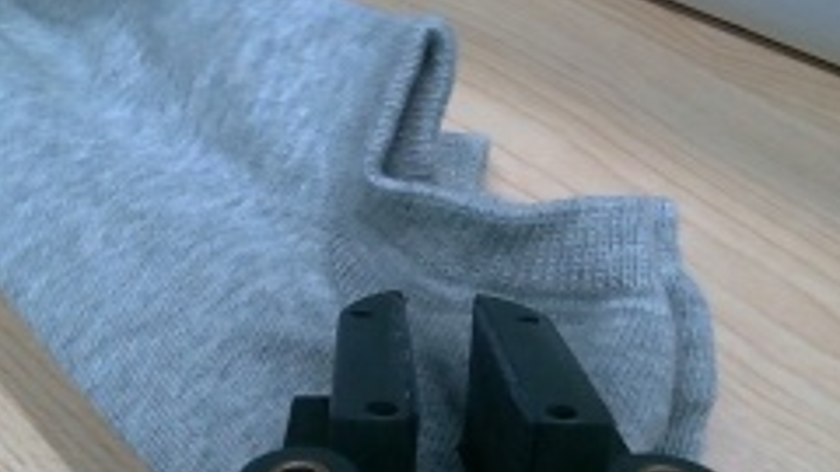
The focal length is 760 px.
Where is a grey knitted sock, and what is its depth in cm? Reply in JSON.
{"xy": [155, 117], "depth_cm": 13.4}
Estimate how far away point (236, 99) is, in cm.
12.7
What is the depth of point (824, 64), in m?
0.16
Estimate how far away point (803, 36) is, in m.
0.16
